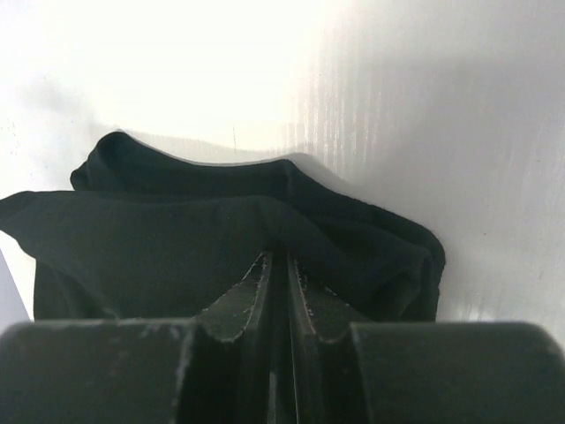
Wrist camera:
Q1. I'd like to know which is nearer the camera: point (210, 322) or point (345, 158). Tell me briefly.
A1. Point (210, 322) is closer.

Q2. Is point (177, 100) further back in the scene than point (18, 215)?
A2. Nope

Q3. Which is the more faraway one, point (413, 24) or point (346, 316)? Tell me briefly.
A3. I think point (413, 24).

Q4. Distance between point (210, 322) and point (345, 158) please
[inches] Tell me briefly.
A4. They're about 3.3 in apart.

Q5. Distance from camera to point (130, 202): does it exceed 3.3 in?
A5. Yep

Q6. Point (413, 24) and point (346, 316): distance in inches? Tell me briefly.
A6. The distance is about 3.5 in.

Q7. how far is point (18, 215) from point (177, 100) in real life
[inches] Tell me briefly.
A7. Around 5.5 in, point to point.

